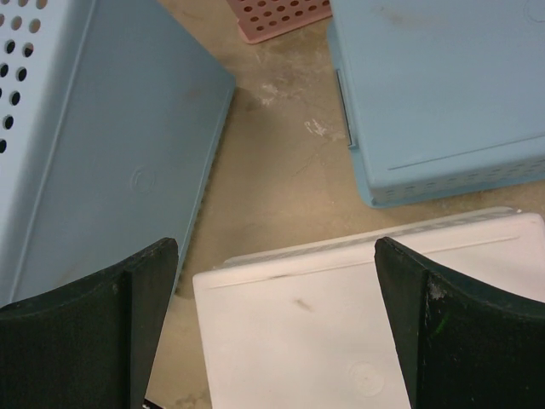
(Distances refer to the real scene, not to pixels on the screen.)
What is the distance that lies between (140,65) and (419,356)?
256 mm

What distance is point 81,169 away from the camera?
229mm

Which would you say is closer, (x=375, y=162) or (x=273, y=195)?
(x=375, y=162)

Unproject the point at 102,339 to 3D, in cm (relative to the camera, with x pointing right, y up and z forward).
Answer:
(-4.6, -3.4, 8.7)

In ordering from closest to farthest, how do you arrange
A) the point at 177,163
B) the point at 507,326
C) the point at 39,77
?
the point at 507,326 < the point at 39,77 < the point at 177,163

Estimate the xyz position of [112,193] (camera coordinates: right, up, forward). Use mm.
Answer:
(-129, 12, 260)

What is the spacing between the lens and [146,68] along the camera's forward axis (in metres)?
0.25

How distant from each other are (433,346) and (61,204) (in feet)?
0.77

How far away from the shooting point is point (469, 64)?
0.23 meters

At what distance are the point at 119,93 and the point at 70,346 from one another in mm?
210

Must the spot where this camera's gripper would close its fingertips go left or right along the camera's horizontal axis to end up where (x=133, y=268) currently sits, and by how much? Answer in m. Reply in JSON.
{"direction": "left", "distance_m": 0.045}

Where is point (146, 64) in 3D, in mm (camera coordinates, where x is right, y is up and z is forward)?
(-100, 110, 253)

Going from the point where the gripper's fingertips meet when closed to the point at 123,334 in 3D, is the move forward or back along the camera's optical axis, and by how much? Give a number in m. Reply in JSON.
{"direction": "back", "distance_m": 0.051}

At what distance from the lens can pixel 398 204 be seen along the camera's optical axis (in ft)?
1.04

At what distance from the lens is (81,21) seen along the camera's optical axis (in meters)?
0.20

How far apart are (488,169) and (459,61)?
3.11 inches

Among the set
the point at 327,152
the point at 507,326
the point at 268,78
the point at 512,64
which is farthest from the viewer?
the point at 268,78

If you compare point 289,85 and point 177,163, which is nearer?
point 177,163

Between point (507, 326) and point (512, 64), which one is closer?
point (507, 326)

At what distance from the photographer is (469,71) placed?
0.23 metres

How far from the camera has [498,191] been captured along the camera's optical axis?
29.3cm

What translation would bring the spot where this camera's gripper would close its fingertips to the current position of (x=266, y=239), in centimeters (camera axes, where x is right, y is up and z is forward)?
(-1.2, -1.7, 21.3)

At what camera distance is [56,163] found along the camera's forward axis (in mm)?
211

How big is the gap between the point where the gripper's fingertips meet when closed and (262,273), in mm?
129

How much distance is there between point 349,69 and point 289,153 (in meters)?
0.12

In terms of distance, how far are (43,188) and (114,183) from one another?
0.06 m

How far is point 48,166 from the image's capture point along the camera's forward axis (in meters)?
0.21
